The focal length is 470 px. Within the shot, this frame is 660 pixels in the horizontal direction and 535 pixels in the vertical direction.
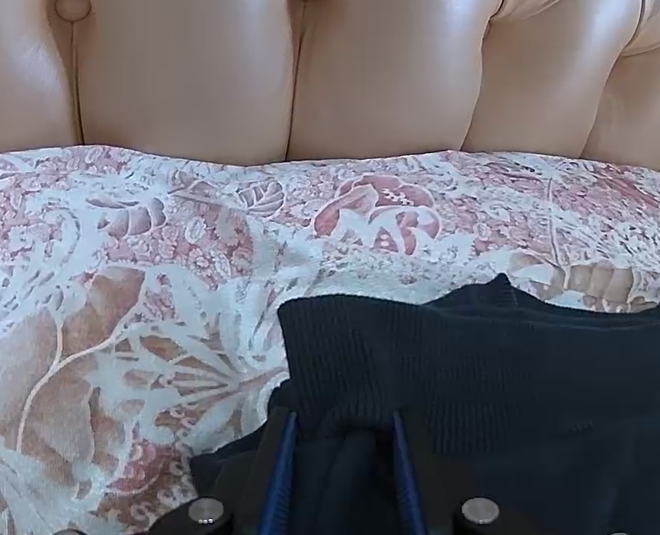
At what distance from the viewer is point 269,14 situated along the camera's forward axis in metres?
0.217

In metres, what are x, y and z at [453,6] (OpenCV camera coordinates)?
(0.073, -0.162, 0.249)

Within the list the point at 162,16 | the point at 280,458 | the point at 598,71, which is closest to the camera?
the point at 280,458

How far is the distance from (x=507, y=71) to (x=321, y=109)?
144mm

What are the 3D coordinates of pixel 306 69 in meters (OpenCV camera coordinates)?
(-0.014, -0.117, 0.259)

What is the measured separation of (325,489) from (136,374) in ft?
0.253

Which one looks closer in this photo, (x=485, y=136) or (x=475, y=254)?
(x=475, y=254)

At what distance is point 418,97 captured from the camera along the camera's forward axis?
299 millimetres

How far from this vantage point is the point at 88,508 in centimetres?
11.2

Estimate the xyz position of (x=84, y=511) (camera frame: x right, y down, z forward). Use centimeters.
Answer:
(-7.3, 7.0, 11.0)

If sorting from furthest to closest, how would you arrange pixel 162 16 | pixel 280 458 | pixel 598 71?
1. pixel 598 71
2. pixel 162 16
3. pixel 280 458

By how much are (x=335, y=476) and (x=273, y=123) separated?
210 mm

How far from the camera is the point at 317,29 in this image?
24.5 cm

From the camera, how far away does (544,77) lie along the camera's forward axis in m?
0.318

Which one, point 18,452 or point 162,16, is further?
point 162,16

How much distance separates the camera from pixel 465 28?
26.5 centimetres

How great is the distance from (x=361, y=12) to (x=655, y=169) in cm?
40.5

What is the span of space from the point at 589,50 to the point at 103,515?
0.418 metres

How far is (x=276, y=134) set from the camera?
0.276 metres

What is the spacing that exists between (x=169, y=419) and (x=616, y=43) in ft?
1.342

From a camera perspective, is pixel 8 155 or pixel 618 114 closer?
pixel 8 155

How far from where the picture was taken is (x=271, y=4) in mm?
214

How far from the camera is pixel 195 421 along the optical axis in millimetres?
144
